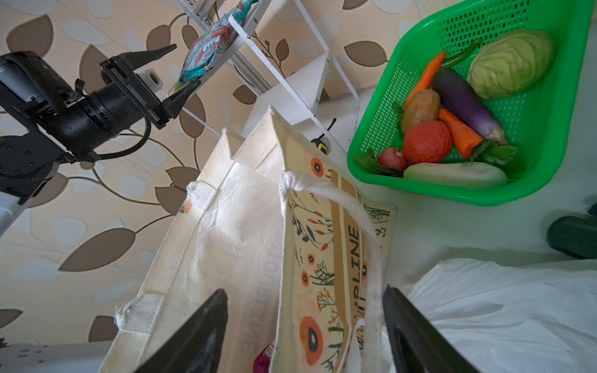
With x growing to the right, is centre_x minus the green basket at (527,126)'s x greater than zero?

no

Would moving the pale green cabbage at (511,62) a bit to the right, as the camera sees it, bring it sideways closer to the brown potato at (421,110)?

no

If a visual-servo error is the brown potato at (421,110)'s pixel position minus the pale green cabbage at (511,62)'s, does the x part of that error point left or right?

left

